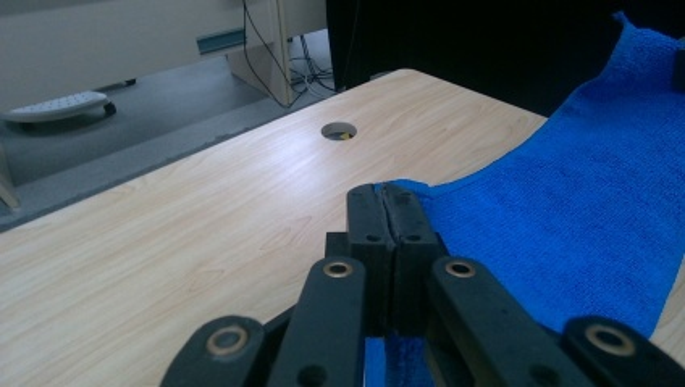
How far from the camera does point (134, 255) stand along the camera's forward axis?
32.1 centimetres

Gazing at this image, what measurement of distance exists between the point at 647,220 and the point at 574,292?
5.8cm

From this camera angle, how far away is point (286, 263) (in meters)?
0.314

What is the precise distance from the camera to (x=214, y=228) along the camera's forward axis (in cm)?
34.6

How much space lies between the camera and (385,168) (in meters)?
0.421

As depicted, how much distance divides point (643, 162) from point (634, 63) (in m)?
0.063

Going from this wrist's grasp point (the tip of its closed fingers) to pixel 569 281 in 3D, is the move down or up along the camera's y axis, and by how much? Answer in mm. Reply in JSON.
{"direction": "down", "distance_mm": 33}

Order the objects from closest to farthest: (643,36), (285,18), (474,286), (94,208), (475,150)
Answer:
(474,286) → (643,36) → (94,208) → (475,150) → (285,18)

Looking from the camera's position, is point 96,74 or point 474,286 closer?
point 474,286

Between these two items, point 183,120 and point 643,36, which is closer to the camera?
point 643,36

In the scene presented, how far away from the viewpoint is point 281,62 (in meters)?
1.638

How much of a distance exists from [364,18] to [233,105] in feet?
2.515

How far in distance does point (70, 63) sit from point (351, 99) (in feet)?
3.633

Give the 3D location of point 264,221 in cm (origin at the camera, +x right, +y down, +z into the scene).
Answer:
(-8.0, 2.8, 35.4)

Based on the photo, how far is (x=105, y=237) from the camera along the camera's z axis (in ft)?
1.104

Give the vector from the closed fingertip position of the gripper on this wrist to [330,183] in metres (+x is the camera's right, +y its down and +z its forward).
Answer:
(-0.024, -0.020, 0.286)

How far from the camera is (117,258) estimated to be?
31.8 cm

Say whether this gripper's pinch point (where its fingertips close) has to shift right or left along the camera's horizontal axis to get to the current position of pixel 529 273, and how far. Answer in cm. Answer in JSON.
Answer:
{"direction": "right", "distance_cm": 7.6}

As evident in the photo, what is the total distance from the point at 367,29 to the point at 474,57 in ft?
1.518

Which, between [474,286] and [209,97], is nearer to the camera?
[474,286]

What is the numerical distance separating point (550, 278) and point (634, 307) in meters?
0.035

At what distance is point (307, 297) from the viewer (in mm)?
64

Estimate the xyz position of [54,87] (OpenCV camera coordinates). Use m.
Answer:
(-0.946, -0.347, 1.138)

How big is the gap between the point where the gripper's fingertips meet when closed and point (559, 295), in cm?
9.9

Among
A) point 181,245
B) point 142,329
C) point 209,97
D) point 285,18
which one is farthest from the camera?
point 209,97

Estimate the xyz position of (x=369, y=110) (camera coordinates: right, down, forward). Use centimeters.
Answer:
(3.9, -12.6, 52.9)

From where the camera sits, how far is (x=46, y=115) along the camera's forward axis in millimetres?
1494
